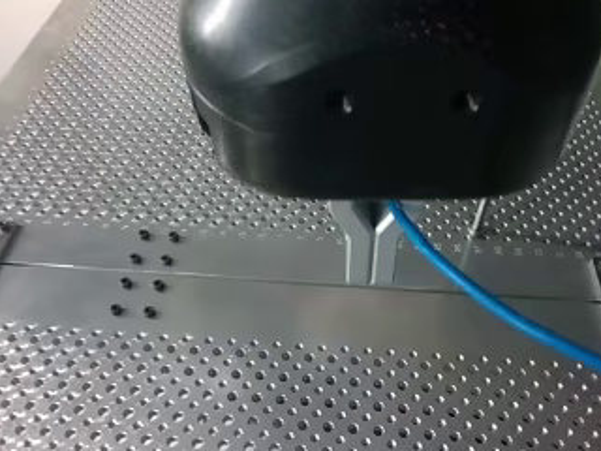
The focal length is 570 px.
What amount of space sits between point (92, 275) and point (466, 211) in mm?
382

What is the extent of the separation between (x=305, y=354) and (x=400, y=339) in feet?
0.282

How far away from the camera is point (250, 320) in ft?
1.692

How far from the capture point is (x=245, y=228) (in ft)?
1.939

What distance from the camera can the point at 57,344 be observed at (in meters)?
0.505

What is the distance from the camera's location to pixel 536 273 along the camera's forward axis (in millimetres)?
544

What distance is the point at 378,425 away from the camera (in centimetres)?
44.7

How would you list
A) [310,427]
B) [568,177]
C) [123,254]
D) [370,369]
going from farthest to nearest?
[568,177] → [123,254] → [370,369] → [310,427]

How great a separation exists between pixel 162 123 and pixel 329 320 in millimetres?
346

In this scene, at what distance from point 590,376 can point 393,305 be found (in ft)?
0.578

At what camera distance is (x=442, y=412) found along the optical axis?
45.2 centimetres

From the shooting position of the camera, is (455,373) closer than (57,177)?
Yes

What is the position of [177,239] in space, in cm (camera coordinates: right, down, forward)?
(-12.4, 1.4, 58.1)

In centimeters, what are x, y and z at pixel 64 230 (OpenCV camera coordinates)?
(-23.9, 0.5, 59.4)

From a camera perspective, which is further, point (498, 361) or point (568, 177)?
point (568, 177)

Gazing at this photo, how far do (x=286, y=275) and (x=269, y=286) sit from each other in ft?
0.067

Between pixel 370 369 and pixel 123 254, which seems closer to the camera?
pixel 370 369

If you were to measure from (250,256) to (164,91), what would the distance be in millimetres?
303

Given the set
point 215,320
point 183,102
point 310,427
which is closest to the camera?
point 310,427

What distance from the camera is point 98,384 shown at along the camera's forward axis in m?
0.478

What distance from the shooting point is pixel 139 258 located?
56.5 cm

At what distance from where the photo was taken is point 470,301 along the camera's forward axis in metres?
0.524

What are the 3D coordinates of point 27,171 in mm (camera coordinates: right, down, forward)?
(-303, -59, 653)
